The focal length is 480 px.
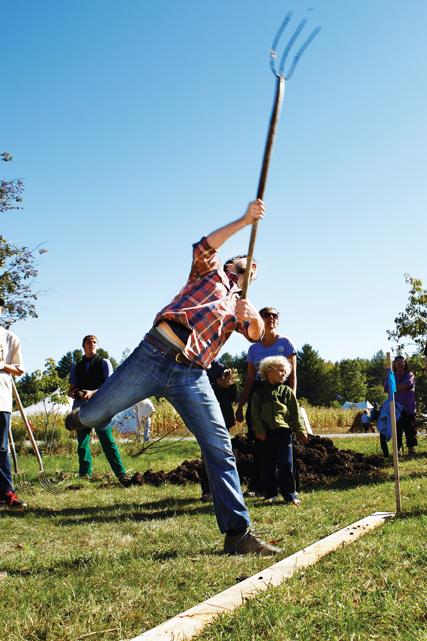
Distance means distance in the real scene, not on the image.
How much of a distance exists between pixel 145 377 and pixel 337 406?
5169 centimetres

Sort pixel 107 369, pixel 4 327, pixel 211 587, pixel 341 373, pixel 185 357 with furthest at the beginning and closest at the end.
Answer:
pixel 341 373
pixel 4 327
pixel 107 369
pixel 185 357
pixel 211 587

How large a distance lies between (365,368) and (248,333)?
239ft

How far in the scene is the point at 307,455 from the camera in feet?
24.8

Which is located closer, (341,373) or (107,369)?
(107,369)

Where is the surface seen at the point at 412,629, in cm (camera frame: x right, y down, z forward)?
(82, 127, 198)

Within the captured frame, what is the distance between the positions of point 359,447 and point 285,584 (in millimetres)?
10166

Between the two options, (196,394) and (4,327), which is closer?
(196,394)

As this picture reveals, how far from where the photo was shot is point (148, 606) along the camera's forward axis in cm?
234

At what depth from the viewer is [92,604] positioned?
2.35 m

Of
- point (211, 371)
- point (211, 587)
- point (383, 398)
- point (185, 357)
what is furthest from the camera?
point (383, 398)

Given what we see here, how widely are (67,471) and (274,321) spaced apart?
553cm

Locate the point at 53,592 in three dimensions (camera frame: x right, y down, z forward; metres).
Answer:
(-0.84, 1.42, 2.53)

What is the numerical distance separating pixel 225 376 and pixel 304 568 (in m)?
3.04

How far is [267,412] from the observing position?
5125 millimetres

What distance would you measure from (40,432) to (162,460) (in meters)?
7.35

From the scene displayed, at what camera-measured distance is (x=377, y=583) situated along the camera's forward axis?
246 centimetres

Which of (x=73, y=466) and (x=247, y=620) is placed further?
(x=73, y=466)

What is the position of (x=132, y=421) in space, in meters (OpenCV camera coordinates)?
(-2.24, 2.80, 13.38)

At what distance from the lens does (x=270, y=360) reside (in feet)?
17.2

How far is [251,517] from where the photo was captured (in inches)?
171

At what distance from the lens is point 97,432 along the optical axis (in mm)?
6578

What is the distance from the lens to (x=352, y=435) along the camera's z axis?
61.5 feet
